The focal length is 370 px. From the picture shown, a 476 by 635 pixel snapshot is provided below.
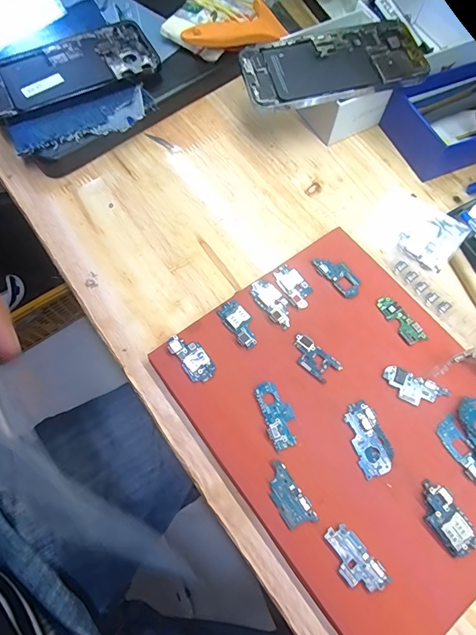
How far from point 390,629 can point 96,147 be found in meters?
0.418

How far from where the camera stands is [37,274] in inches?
35.18

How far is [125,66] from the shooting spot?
0.346m

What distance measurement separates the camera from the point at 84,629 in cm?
32.0

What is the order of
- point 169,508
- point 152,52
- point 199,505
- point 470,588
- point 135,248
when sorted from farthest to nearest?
point 199,505, point 169,508, point 152,52, point 135,248, point 470,588

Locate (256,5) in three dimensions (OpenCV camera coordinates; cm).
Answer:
(1.9, -32.2, 38.4)

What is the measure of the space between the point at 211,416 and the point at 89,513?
0.689 feet

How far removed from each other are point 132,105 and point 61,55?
8.2cm

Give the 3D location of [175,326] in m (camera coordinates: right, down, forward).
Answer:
(-0.049, 0.007, 0.290)

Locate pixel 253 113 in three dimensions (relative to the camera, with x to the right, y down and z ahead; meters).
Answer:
(0.015, -0.203, 0.371)

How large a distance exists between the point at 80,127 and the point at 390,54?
279 millimetres

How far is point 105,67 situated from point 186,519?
80.4 cm

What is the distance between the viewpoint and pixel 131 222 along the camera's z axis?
323 millimetres

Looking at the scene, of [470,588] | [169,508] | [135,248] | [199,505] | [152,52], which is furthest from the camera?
[199,505]

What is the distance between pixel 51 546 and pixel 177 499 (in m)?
0.123

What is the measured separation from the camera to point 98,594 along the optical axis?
0.381 m

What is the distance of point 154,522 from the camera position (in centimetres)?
38.7

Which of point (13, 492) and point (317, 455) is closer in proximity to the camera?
point (317, 455)

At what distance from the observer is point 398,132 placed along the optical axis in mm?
357

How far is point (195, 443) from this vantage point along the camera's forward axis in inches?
10.07

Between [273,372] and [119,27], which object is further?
[119,27]

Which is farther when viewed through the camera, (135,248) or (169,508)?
(169,508)

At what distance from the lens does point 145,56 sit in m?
0.351
